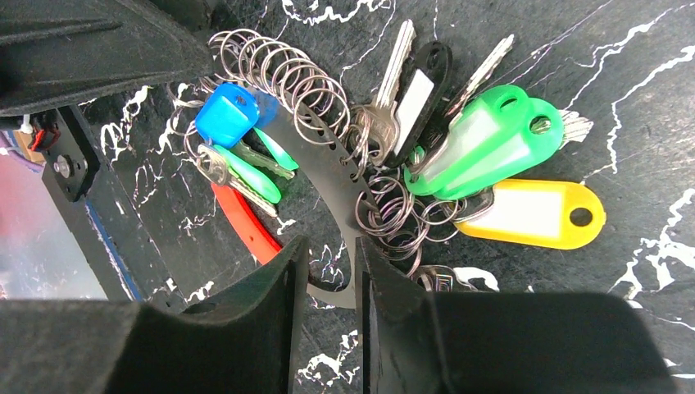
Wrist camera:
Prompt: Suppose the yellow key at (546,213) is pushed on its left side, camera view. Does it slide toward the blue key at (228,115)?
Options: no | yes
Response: no

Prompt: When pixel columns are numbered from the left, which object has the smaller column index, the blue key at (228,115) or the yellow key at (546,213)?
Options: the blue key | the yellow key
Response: the blue key

